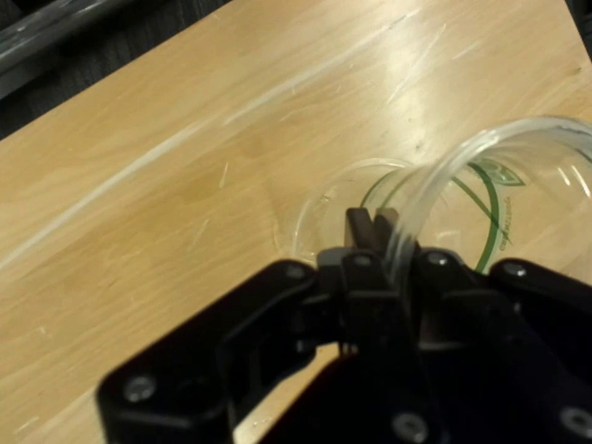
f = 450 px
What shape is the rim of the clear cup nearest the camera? Round
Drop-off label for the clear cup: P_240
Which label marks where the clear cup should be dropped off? P_240
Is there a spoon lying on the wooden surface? No
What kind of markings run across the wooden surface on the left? Pale streaks and scratches
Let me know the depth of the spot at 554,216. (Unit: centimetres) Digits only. 38.6
